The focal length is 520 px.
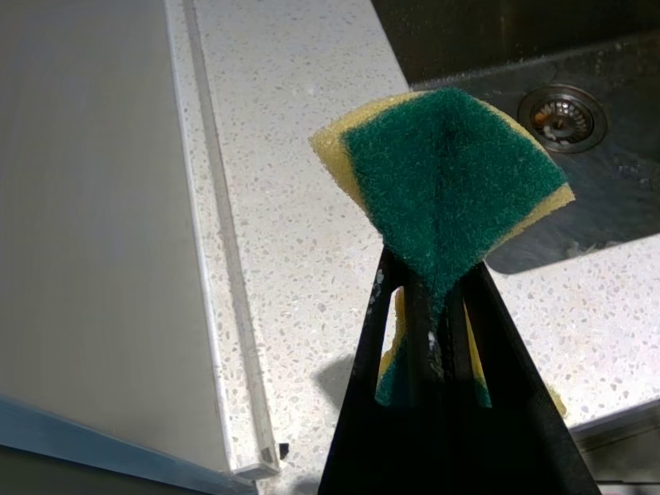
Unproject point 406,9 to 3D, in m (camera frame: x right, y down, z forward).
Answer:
(0.093, -0.284, 0.625)

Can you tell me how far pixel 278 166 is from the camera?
0.387 meters

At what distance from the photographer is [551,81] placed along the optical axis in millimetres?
707

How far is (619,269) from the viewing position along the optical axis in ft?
1.003

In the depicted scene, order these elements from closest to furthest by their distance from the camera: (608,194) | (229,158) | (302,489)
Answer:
(302,489) → (229,158) → (608,194)

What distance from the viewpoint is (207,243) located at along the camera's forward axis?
354 millimetres

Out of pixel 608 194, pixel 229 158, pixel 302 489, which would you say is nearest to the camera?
pixel 302 489

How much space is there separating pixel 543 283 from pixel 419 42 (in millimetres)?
456

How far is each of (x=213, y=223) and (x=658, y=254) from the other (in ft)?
0.953

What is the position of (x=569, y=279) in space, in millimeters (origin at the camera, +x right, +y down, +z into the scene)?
(149, 19, 307)

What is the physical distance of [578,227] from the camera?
58.7cm

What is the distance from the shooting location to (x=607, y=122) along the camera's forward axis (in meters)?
0.667

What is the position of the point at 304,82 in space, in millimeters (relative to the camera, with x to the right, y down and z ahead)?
(-19, -133, 430)

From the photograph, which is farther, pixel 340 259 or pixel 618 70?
pixel 618 70

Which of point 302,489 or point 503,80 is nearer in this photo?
point 302,489

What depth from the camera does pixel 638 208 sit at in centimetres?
59.9

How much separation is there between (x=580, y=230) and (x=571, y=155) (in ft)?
0.386

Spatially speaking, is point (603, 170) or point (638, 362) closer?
point (638, 362)

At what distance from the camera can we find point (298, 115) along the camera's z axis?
0.412 m

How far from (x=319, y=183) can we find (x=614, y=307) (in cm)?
21.1

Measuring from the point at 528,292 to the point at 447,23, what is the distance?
1.517 feet

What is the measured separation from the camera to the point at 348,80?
0.428m

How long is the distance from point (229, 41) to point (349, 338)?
294 mm
